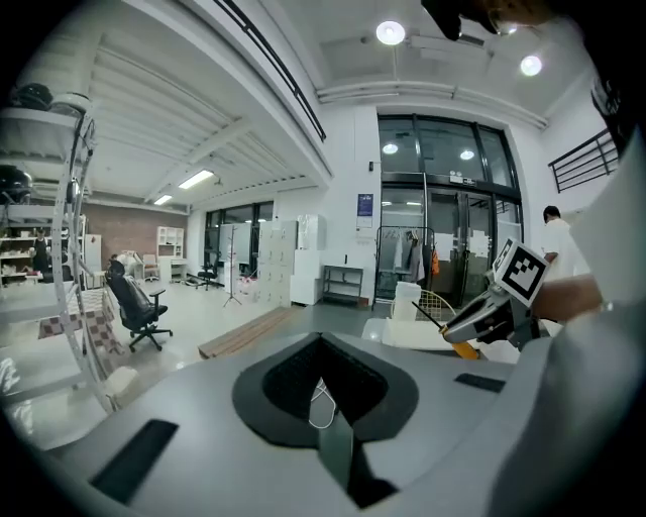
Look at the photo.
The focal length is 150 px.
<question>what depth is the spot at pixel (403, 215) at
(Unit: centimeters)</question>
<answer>281.7</answer>
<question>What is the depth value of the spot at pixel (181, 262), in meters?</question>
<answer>4.462</answer>
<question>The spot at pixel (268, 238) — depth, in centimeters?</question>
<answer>306.7</answer>
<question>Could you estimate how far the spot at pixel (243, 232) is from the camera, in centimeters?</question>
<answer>421.5</answer>
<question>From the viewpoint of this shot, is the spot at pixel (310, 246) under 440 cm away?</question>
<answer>Yes.</answer>
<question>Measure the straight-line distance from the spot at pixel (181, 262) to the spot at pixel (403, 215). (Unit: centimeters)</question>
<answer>701.1</answer>
